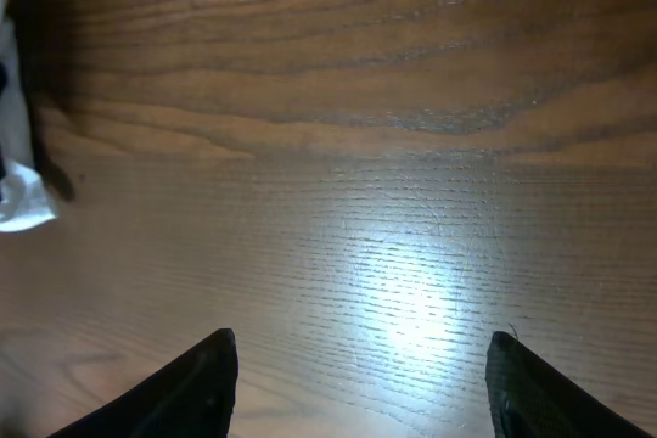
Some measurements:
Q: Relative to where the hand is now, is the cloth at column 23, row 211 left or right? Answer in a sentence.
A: The lateral correction needed for the cloth at column 23, row 211 is to the left.
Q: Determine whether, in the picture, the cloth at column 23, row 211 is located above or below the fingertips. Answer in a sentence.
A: The cloth at column 23, row 211 appears above the fingertips in the picture.
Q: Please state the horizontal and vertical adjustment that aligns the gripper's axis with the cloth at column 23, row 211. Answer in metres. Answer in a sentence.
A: The in-plane displacement from the gripper axis to the cloth at column 23, row 211 amounts to 0.236 metres left and 0.037 metres down.
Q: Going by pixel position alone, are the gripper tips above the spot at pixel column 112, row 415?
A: Yes.
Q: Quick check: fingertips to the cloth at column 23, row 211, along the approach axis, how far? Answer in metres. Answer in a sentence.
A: Measured along the approach axis, the fingertips are short of the cloth at column 23, row 211 by 0.174 metres.
